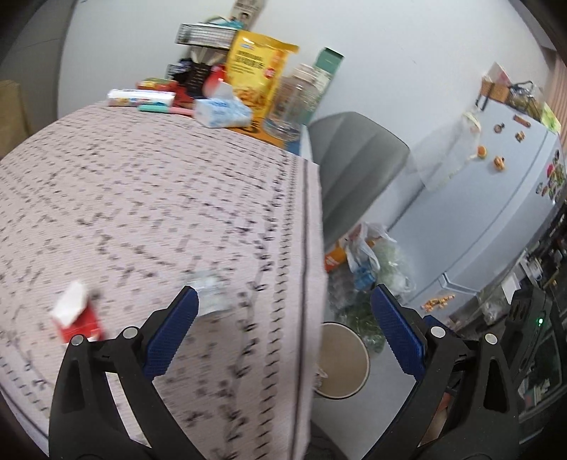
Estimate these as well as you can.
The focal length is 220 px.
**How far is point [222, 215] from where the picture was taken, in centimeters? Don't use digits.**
twenty-nine centimetres

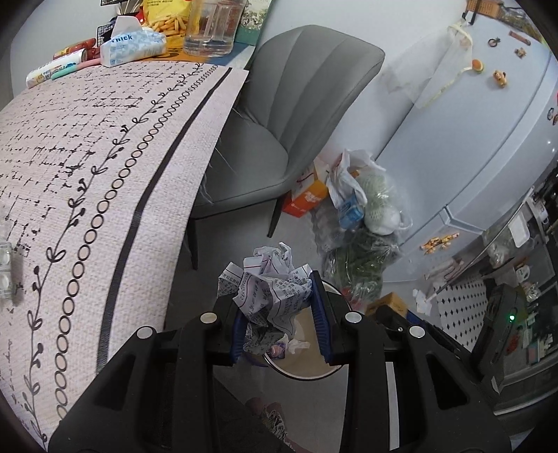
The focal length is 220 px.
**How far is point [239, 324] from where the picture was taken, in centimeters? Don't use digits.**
eight centimetres

